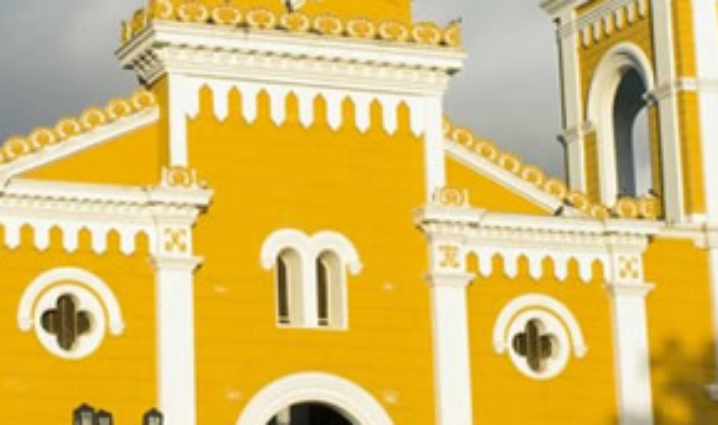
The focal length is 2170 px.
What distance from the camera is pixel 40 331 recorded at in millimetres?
31256

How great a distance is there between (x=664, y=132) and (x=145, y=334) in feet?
32.6

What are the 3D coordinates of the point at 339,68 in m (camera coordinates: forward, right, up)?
(33.80, -0.31, 2.25)

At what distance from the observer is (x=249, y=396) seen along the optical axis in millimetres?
32272

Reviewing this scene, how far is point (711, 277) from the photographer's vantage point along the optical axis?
35.9 meters

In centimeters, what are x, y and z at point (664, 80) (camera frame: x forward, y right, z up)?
(3655, 509, 220)

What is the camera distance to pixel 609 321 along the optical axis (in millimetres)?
35195

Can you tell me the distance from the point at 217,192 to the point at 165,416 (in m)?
3.57

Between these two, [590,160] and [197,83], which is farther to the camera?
[590,160]

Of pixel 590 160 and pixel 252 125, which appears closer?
pixel 252 125

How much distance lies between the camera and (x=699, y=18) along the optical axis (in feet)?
120

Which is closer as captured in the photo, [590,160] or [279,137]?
[279,137]

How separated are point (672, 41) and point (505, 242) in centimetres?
482

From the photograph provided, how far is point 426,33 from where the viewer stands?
34479 mm

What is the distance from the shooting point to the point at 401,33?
3423 centimetres

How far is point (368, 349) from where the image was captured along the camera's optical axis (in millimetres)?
33261

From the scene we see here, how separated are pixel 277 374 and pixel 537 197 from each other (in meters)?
5.69

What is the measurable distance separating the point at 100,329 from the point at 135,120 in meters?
3.32

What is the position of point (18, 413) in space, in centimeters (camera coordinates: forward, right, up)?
(3074, -486, -288)

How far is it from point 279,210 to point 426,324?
2931 millimetres

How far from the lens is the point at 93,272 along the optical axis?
104 ft
